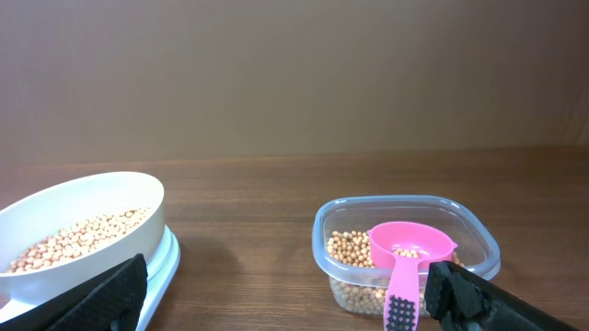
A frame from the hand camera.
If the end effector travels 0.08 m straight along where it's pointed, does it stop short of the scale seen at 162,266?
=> yes
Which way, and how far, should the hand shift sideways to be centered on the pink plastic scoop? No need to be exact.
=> right by 0.12 m
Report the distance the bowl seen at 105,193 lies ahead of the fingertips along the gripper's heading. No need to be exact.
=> 0.25 m
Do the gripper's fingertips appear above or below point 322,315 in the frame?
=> above
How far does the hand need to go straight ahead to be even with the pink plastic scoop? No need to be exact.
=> 0.18 m
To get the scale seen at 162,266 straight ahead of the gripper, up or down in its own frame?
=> down
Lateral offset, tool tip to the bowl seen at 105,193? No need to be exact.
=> left by 0.23 m
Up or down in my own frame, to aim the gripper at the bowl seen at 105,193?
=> down
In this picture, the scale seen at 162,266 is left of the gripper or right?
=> left
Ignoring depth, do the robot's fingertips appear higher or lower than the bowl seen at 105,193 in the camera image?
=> lower
